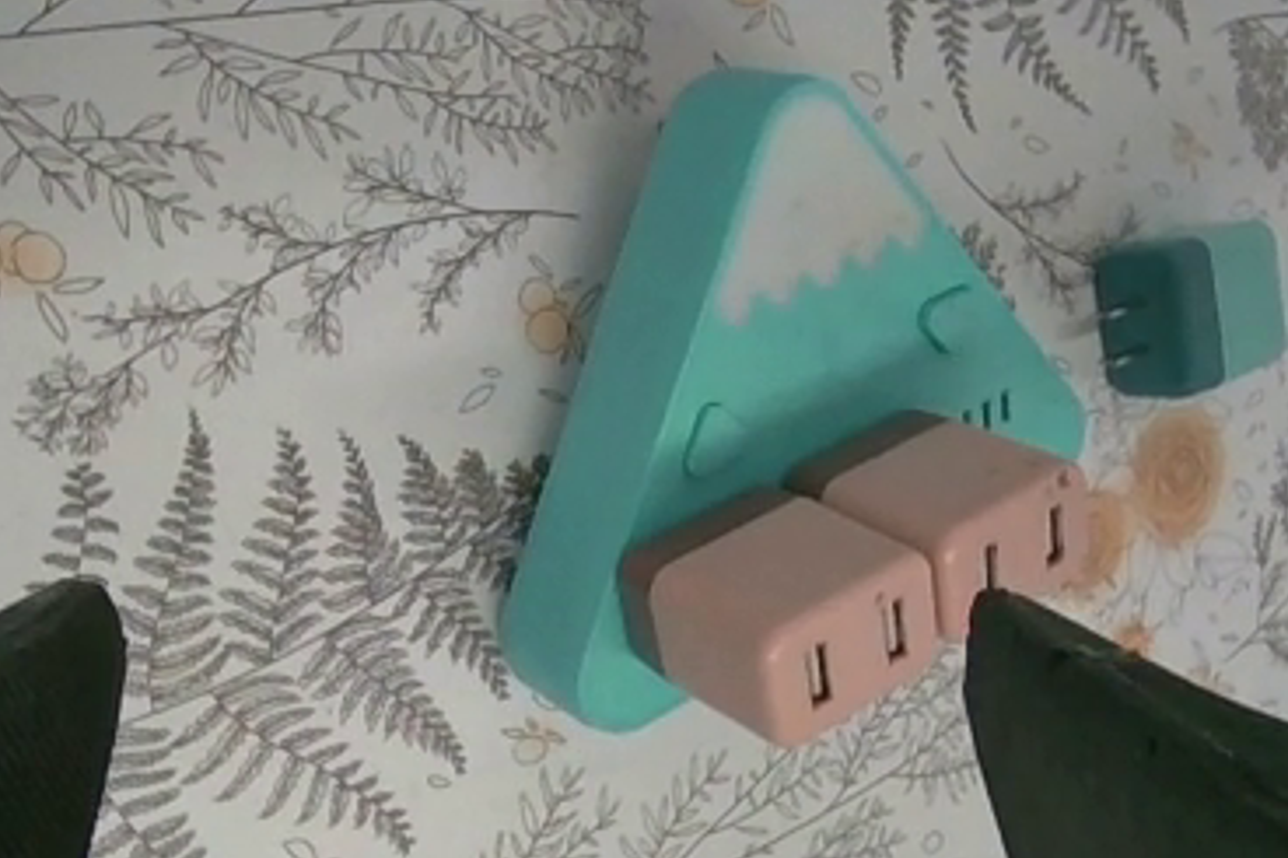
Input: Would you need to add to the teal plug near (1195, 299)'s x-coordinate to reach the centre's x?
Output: no
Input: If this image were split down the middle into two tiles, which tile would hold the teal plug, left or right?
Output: right
